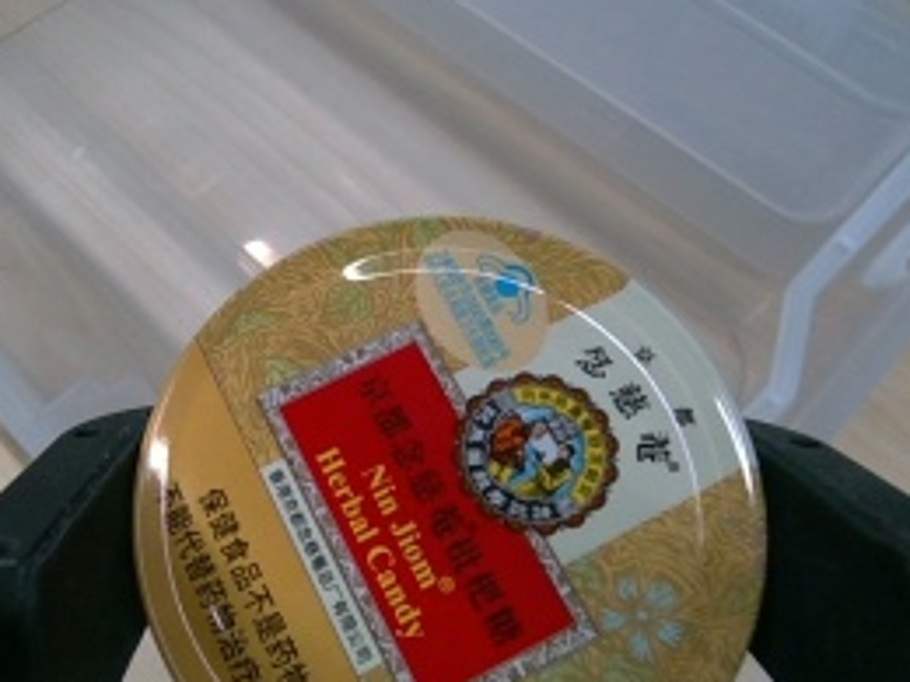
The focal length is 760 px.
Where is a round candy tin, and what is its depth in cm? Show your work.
Location: (453, 512)
Edges: (138, 515), (761, 515)
Span in pixels = 761 - 138 = 623 px
Actual span ≈ 6.0 cm
Depth = focal length × actual span / span in pixels = 760 × 6.0 / 623 = 7.3 cm
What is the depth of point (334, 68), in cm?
30.3
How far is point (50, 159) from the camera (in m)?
0.29
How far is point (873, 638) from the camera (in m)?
0.07
